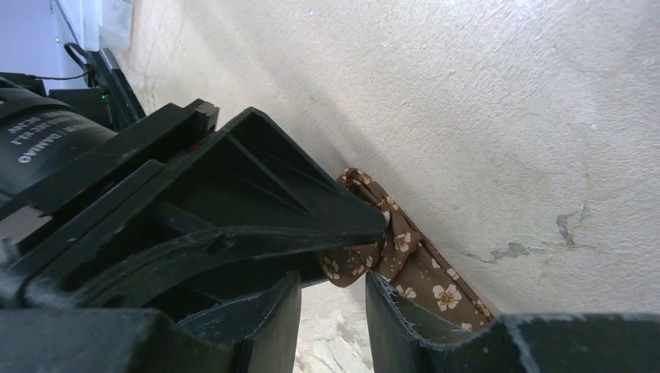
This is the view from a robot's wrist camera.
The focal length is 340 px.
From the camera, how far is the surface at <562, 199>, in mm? Close to 116 mm.
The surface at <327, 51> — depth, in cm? I'd say 17.5 cm.
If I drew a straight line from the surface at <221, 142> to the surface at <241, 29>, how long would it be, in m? Close to 0.134 m.
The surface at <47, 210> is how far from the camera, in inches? About 3.3 in from the camera.
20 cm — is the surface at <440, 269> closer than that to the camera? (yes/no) yes
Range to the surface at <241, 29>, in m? 0.224 m or so.
